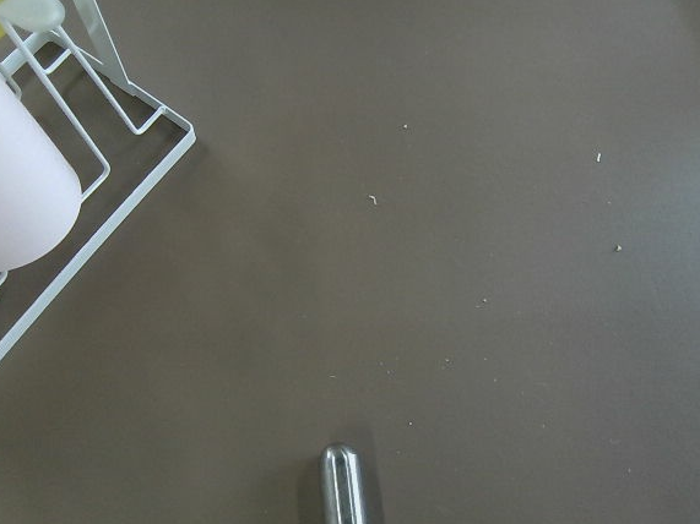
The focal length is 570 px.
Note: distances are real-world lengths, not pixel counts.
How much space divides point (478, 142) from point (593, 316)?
146mm

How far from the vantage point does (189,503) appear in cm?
32.5

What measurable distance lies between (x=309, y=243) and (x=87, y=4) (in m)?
0.191

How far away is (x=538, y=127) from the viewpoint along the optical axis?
1.409ft

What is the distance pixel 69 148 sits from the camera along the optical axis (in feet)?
1.226

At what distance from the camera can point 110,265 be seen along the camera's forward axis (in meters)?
0.358

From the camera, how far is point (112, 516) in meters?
0.318

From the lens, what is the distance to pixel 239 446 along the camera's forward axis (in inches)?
13.29

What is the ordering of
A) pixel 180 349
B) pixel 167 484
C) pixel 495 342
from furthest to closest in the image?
pixel 495 342 → pixel 180 349 → pixel 167 484

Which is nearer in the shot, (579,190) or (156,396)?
(156,396)

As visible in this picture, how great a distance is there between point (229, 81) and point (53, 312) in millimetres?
197

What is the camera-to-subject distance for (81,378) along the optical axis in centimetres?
33.6

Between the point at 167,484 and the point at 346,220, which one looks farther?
the point at 346,220

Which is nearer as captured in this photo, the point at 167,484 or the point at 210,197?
the point at 167,484

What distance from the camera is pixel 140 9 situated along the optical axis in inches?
16.33

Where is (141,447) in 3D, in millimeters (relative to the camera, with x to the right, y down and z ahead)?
(-121, 108, 330)

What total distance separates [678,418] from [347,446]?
22.0 centimetres

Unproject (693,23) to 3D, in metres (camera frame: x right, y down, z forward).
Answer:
(0.288, -0.200, 0.480)

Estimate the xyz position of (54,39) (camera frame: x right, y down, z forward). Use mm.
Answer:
(-206, -155, 391)

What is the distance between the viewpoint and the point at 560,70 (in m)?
0.448

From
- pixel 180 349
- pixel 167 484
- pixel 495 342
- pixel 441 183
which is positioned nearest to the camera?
pixel 167 484

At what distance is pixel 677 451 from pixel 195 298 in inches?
12.77
